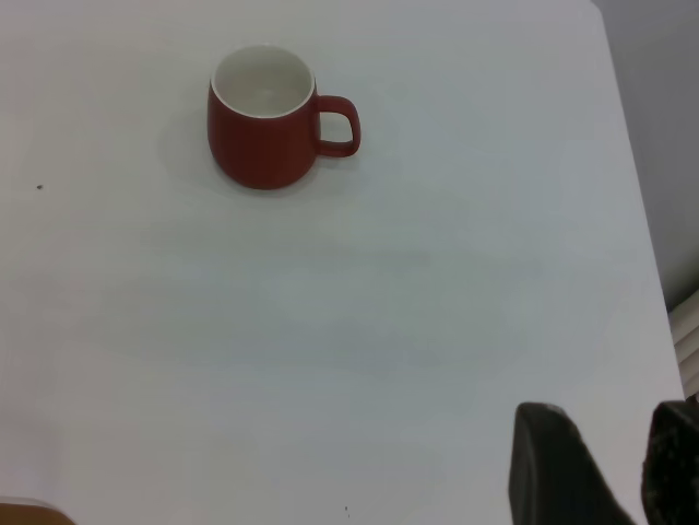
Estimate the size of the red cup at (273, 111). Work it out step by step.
Physical size: about 11.3 cm
Endpoints: (243, 48), (304, 174)
Apparent size = sqrt((304 - 243)^2 + (174 - 48)^2) = 140 px
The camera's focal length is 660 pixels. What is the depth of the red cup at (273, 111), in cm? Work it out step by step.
Distance = focal length * physical size / apparent size = 660 * 11.3 / 140 = 53.3 cm
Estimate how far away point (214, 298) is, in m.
0.511
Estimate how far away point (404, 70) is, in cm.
64.8
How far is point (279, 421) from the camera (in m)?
0.467
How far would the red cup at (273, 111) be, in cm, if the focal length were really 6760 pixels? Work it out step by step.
Distance = focal length * physical size / apparent size = 6760 * 11.3 / 140 = 545.6 cm
